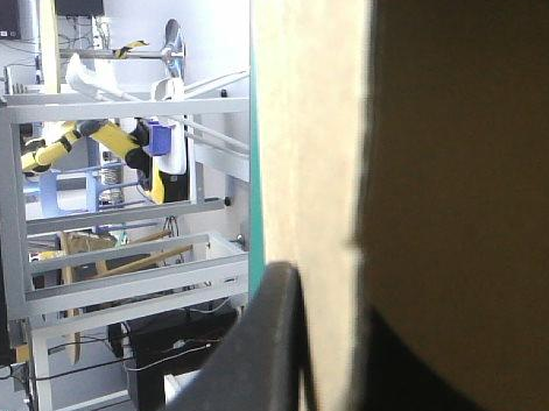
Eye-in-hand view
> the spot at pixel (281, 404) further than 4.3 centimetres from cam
Yes
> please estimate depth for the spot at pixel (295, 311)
0.097 metres
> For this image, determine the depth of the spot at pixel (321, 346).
0.094 metres
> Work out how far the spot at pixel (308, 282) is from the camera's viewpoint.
0.102 metres
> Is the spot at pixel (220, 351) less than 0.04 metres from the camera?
No
